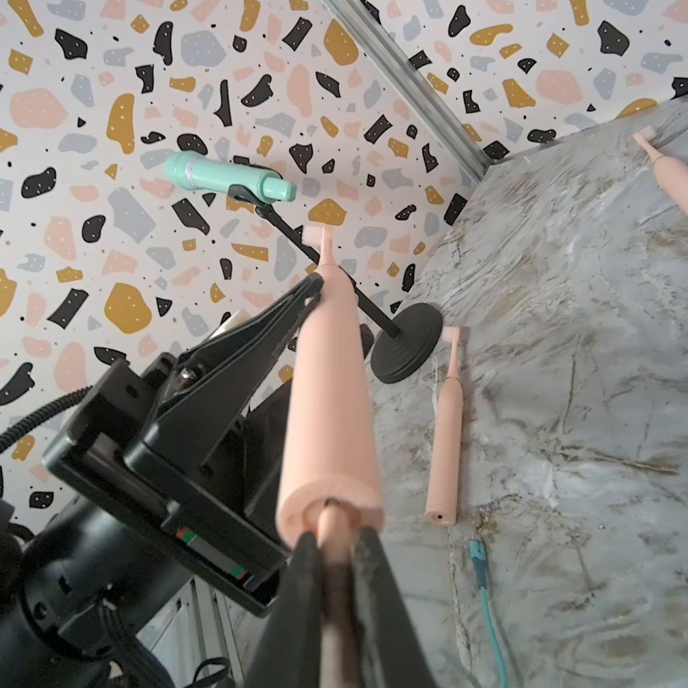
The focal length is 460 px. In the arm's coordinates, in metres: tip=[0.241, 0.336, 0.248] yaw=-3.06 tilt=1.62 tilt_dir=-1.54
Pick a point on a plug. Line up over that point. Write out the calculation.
Plug: at (334, 515)
Going straight down, the gripper lands at: (342, 553)
Gap right in the picture ≈ 0.004 m
Gap up in the picture ≈ 0.003 m
Picture right, in the arm's axes = (cos(yaw), sin(yaw)) = (cos(-3.06), sin(-3.06)) = (-0.997, -0.082)
Picture up, in the arm's axes = (-sin(yaw), cos(yaw)) = (0.082, -0.997)
Move = gap right × picture right + gap up × picture up = 0.004 × (-0.997, -0.082) + 0.003 × (0.082, -0.997) = (-0.004, -0.003) m
Goal = tip + move = (0.241, 0.336) + (-0.004, -0.003) = (0.237, 0.333) m
Length of the move = √((-0.004)² + (-0.003)²) = 0.005 m
Already lined up (within 0.02 m)? 0.005 < 0.02, so yes
